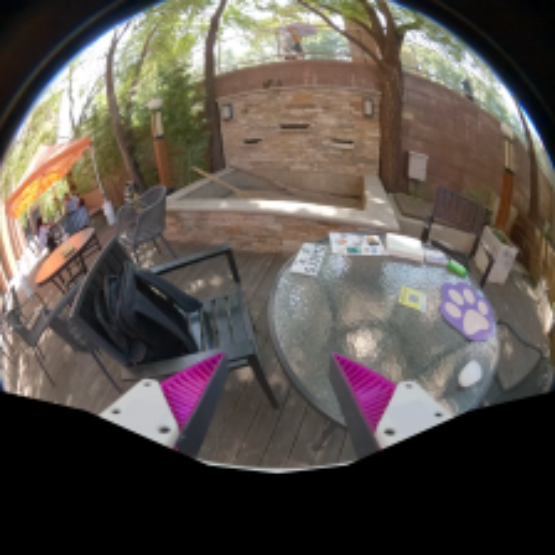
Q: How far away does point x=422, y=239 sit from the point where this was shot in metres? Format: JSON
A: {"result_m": 1.10}
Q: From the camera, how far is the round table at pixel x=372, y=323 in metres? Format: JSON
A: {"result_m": 0.51}
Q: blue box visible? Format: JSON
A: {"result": false}
